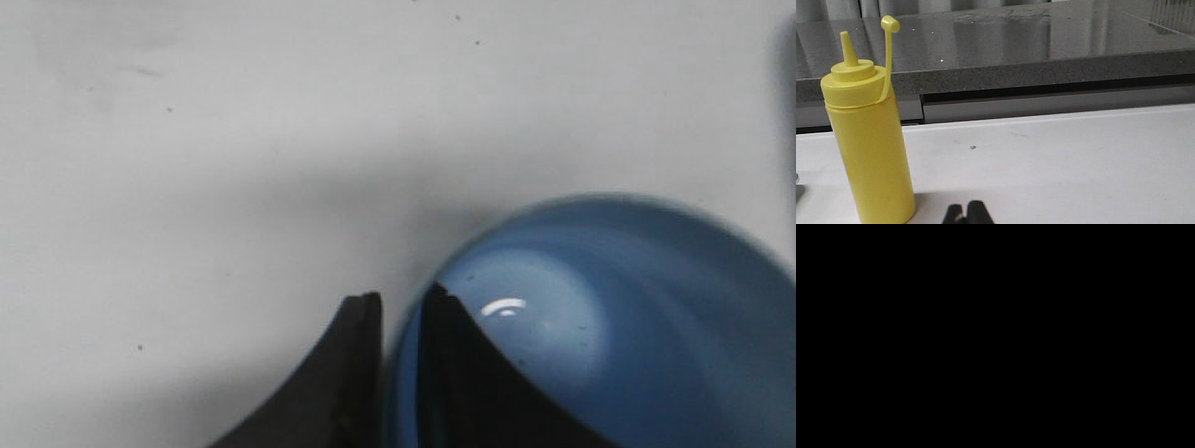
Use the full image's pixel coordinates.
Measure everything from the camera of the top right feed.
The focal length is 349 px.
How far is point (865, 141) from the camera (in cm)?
31.9
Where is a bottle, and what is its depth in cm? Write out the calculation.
Location: (870, 151)
Endpoints: (832, 128), (900, 122)
Apparent span = √((900 - 832)² + (128 - 122)²) = 68 px
Real span ≈ 6.1 cm
Distance from the camera = focal length · real span / apparent span = 349 · 6.1 / 68 = 31.3 cm
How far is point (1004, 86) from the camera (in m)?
0.56
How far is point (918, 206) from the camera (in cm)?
40.6
